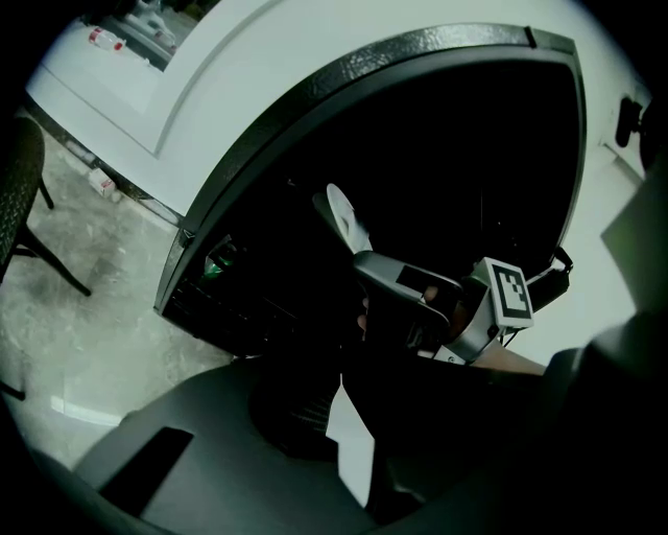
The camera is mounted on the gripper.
<question>What depth would a depth sensor at the camera report for the spot at x=201, y=350? I need it in centimeters. No need to be exact. Don't use digits.</question>
<answer>forty-three centimetres</answer>
<question>What depth would a depth sensor at the camera report for the spot at x=258, y=168? I need it in centimeters. No need to be exact. Don't use digits.</question>
<answer>ten centimetres</answer>
<question>What depth would a depth sensor at the camera report for the plate @ x=339, y=214? I need it in centimeters. No need to be exact. Don't use digits.</question>
<answer>nineteen centimetres</answer>
<question>What depth would a depth sensor at the camera report for the spot at x=403, y=285? I need it in centimeters. No need to be exact. Don't use digits.</question>
<answer>twelve centimetres</answer>
<question>What depth would a depth sensor at the camera report for the spot at x=457, y=315? I need it in centimeters. No need to be exact. Don't use digits.</question>
<answer>ten centimetres</answer>
<question>What depth would a depth sensor at the camera report for the spot at x=425, y=302? I need it in centimeters. No need to be exact. Don't use digits.</question>
<answer>eleven centimetres</answer>
<question>Please report the distance between the lens and the spot at x=435, y=281. I need it in centimeters. No need to be exact. Don't use digits.</question>
<answer>eleven centimetres</answer>
<question>How far is the spot at x=221, y=211 from where the picture was taken? I need it in centimeters. No need to be exact. Don't use digits.</question>
<answer>twelve centimetres</answer>
